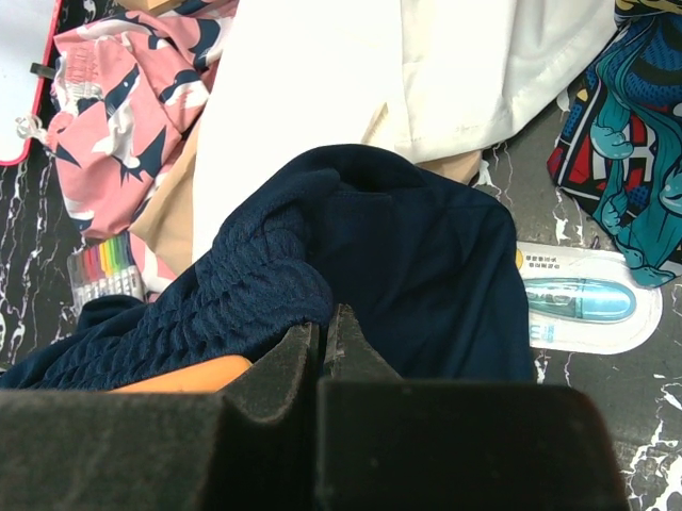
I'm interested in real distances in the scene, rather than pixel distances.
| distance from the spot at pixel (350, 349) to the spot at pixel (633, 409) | 0.289 m. |
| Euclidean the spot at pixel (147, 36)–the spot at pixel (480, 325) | 0.419 m. |
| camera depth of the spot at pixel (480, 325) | 0.326 m. |
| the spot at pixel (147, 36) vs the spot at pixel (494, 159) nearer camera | The spot at pixel (494, 159). |
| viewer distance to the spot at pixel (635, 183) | 0.283 m. |
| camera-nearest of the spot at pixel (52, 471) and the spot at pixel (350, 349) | The spot at pixel (52, 471). |
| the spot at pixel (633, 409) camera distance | 0.298 m. |
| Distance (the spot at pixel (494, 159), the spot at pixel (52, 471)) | 0.364 m. |
